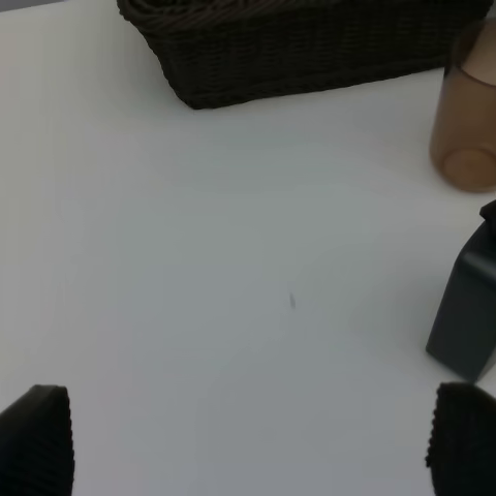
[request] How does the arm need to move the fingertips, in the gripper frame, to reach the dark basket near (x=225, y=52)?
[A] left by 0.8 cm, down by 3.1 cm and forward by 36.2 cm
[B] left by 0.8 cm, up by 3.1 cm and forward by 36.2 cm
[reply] B
